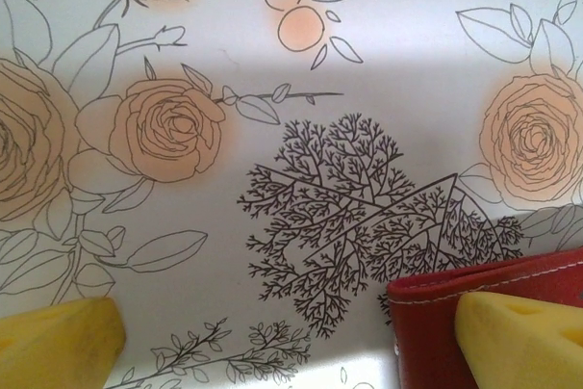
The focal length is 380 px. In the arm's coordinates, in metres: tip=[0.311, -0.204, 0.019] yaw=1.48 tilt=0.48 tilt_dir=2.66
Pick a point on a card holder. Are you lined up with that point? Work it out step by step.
Card holder: pixel (434, 371)
Spot straight below the gripper: (292, 297)
Error right in the image ≈ 0.034 m
Error up in the image ≈ -0.017 m
Image right, in the arm's axes = (cos(yaw), sin(yaw)) = (cos(1.48), sin(1.48)) = (0.091, 0.996)
Image up, in the arm's axes = (-sin(yaw), cos(yaw)) = (-0.996, 0.091)
Move = error right · image right + error up · image up = 0.034 · (0.091, 0.996) + (-0.017) · (-0.996, 0.091) = (0.020, 0.032) m
Target = tip + move = (0.311, -0.204) + (0.020, 0.032) = (0.331, -0.172) m
Length of the move = √(0.020² + 0.032²) = 0.038 m
Lined up (within 0.02 m)? 0.038 ≥ 0.02, so no
